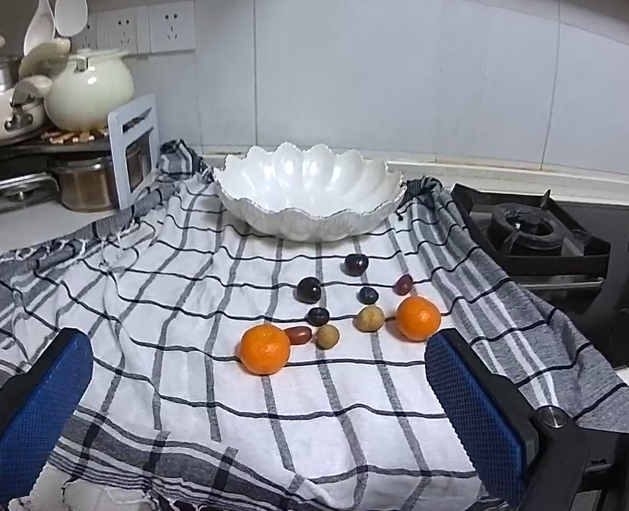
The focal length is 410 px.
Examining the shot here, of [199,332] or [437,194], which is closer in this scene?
[199,332]

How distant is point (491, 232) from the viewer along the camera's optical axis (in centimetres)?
54.6

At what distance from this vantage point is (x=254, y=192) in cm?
64.3

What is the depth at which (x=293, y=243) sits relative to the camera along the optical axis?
21.65 inches

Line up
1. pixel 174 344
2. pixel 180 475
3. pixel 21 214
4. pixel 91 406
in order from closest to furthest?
pixel 180 475
pixel 91 406
pixel 174 344
pixel 21 214

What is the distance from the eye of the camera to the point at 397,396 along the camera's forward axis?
13.14 inches

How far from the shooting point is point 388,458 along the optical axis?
10.91 inches

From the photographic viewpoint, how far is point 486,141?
730 mm

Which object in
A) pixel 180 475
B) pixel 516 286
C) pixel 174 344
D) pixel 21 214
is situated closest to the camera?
pixel 180 475

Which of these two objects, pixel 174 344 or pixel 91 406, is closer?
pixel 91 406

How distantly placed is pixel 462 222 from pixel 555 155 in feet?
1.351

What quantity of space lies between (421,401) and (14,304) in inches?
17.26

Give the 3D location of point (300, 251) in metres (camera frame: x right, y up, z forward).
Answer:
(-0.018, 0.006, 0.533)

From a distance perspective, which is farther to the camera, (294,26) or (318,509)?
(294,26)

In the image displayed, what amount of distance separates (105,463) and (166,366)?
0.118 m

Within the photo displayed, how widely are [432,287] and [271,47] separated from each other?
47.7cm

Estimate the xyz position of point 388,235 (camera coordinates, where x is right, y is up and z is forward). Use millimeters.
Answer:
(106, 26, 570)

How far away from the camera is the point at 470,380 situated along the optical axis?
95 mm

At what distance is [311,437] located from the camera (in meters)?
0.294

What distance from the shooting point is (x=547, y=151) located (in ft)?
2.420

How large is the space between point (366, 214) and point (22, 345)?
41.9 centimetres

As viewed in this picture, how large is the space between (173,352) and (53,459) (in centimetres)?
15.4

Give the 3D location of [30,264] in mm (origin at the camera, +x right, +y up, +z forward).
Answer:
(-352, -20, 421)
